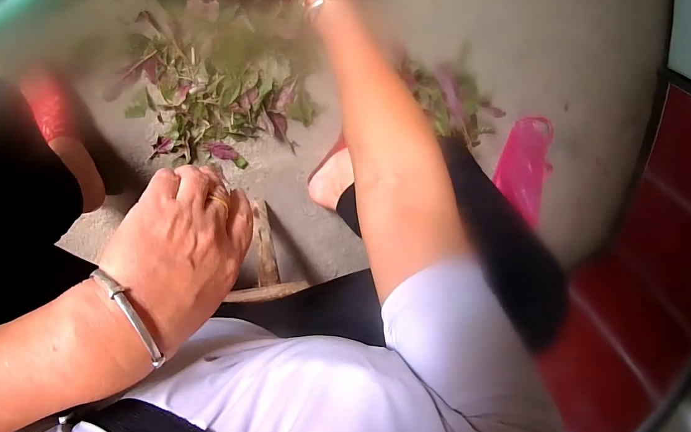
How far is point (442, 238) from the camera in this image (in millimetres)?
263

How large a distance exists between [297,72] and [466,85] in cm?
33.3

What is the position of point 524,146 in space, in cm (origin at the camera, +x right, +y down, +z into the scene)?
(40.4, -14.8, 77.4)

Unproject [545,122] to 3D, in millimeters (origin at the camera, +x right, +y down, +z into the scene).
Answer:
(507, -223, 837)

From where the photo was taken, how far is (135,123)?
485 millimetres

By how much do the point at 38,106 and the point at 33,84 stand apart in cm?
3.6

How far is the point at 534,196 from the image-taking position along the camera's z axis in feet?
2.56

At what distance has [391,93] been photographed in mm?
315

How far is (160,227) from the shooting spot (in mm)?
183

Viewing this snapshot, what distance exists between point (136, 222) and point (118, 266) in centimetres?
2.7

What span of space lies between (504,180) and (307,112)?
19.77 inches

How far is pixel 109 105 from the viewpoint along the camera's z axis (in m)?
0.45

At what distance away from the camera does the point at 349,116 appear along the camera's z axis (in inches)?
13.01

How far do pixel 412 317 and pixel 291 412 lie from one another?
9.6 centimetres

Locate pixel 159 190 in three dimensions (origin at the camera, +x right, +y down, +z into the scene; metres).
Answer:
(-0.104, -0.014, 0.196)

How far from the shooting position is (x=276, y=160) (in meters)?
0.62

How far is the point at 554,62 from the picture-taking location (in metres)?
0.77
